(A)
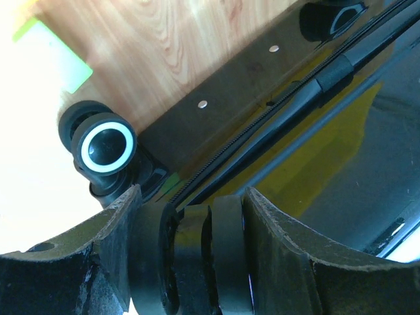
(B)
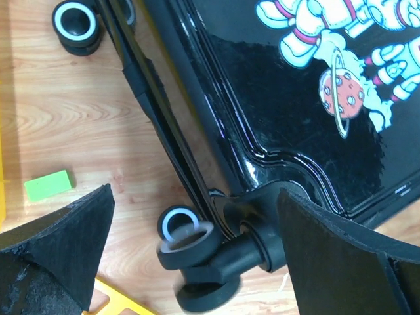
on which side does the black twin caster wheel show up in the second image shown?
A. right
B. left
B.

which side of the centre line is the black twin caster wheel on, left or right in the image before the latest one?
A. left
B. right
A.

